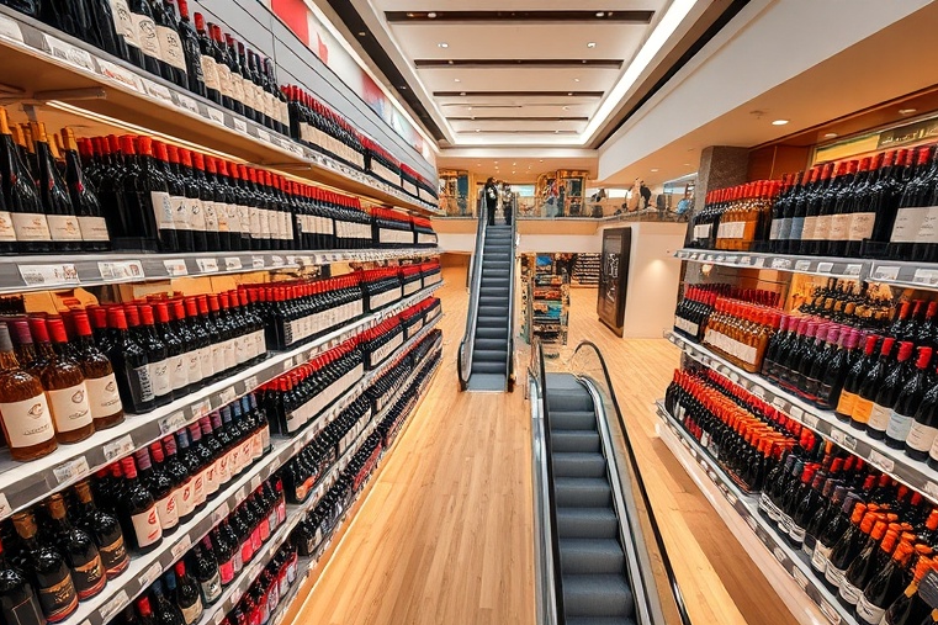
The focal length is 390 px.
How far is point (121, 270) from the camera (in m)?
1.131
